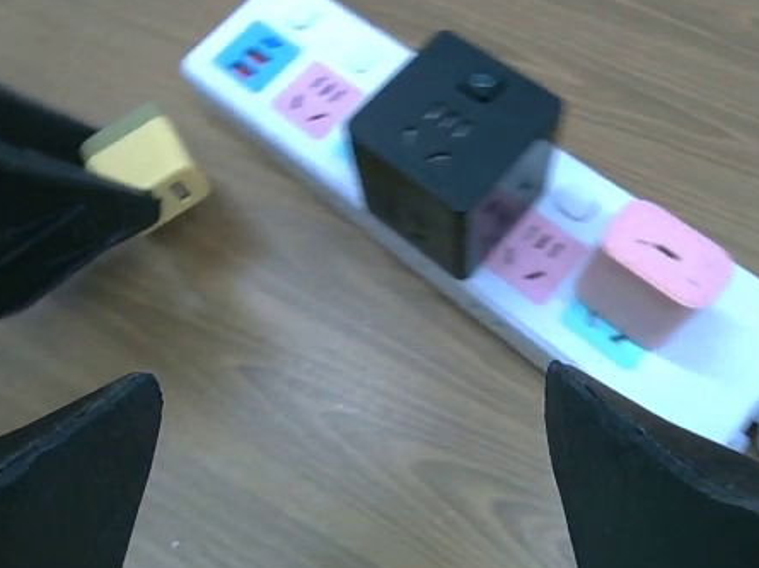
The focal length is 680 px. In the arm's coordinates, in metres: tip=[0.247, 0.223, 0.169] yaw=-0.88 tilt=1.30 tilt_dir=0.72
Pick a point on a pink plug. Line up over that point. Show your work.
Pink plug: at (652, 266)
Where the gripper would land: (400, 485)
Gap right in the picture ≈ 0.092 m
Gap up in the picture ≈ 0.056 m
Picture right, in the arm's axes = (cos(yaw), sin(yaw)) = (cos(-0.88), sin(-0.88)) = (0.637, -0.771)
Picture up, in the arm's axes = (-sin(yaw), cos(yaw)) = (0.771, 0.637)
Move = gap right × picture right + gap up × picture up = 0.092 × (0.637, -0.771) + 0.056 × (0.771, 0.637) = (0.102, -0.035) m
Goal = tip + move = (0.247, 0.223) + (0.102, -0.035) = (0.349, 0.188) m
Distance to move = √(0.102² + (-0.035)²) = 0.108 m
Lined up before moving (within 0.02 m)? 0.108 ≥ 0.02, so no
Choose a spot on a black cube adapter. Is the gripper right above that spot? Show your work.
Black cube adapter: at (456, 139)
Where the gripper would land: (400, 485)
Gap right in the picture ≈ 0.030 m
Gap up in the picture ≈ 0.100 m
Picture right, in the arm's axes = (cos(yaw), sin(yaw)) = (cos(-0.88), sin(-0.88)) = (0.637, -0.771)
Picture up, in the arm's axes = (-sin(yaw), cos(yaw)) = (0.771, 0.637)
Move = gap right × picture right + gap up × picture up = 0.030 × (0.637, -0.771) + 0.100 × (0.771, 0.637) = (0.096, 0.041) m
Goal = tip + move = (0.247, 0.223) + (0.096, 0.041) = (0.343, 0.264) m
Distance to move = √(0.096² + 0.041²) = 0.104 m
Lined up (within 0.02 m)? 0.104 ≥ 0.02, so no
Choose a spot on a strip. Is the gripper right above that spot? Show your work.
Strip: at (754, 333)
Where the gripper would land: (400, 485)
Gap right in the picture ≈ 0.140 m
Gap up in the picture ≈ 0.047 m
Picture right, in the arm's axes = (cos(yaw), sin(yaw)) = (cos(-0.88), sin(-0.88)) = (0.637, -0.771)
Picture up, in the arm's axes = (-sin(yaw), cos(yaw)) = (0.771, 0.637)
Move = gap right × picture right + gap up × picture up = 0.140 × (0.637, -0.771) + 0.047 × (0.771, 0.637) = (0.125, -0.078) m
Goal = tip + move = (0.247, 0.223) + (0.125, -0.078) = (0.372, 0.145) m
Distance to move = √(0.125² + (-0.078)²) = 0.147 m
Lined up (within 0.02 m)? 0.147 ≥ 0.02, so no
